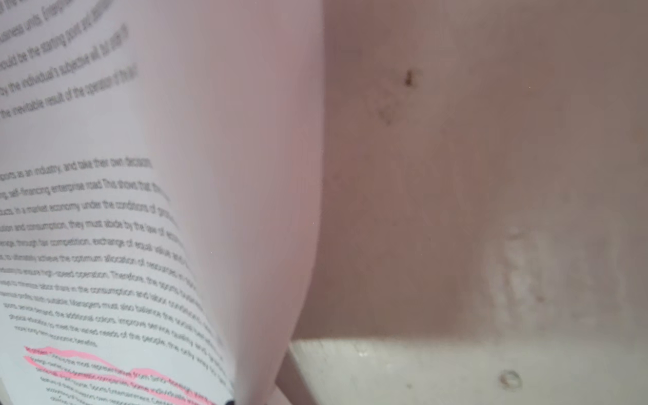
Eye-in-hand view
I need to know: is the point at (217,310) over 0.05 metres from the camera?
yes
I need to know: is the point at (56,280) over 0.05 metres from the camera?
yes
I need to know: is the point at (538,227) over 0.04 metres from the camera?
yes
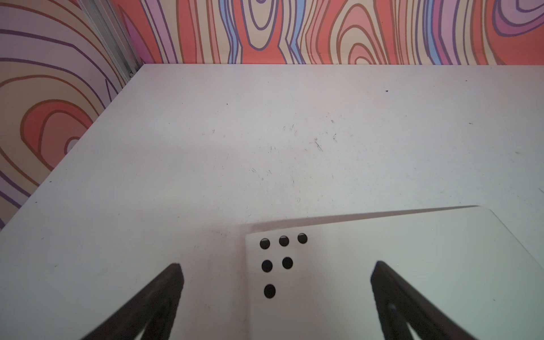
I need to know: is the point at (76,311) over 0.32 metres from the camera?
no
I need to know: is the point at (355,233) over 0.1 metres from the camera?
yes
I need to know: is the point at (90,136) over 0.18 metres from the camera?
yes
